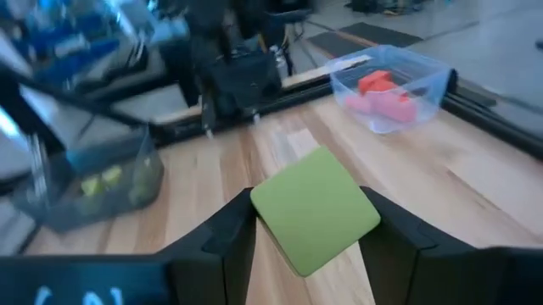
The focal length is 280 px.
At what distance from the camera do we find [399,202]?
13.64 inches

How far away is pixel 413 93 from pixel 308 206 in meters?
0.42

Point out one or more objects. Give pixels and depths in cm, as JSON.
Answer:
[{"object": "light green block", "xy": [316, 208], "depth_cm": 8.1}]

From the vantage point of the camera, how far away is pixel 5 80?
465 mm

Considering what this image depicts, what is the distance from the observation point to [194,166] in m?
0.52

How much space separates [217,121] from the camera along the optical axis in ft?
1.95

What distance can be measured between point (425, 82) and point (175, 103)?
27.19 inches

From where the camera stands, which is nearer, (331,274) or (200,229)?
(200,229)

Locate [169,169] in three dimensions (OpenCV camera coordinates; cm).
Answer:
(-20.2, 2.7, 53.0)

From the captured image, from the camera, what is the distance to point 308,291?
281mm

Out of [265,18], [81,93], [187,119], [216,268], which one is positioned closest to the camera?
[216,268]

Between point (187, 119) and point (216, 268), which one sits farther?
point (187, 119)

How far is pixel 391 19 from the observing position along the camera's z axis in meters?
4.13

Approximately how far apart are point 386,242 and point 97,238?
1.513 ft

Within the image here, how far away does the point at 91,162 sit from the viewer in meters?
0.55

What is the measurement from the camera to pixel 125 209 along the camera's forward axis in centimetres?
43.8

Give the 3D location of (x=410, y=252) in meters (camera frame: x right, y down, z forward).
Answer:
(0.032, 0.023, 0.063)

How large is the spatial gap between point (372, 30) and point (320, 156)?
4.12 m
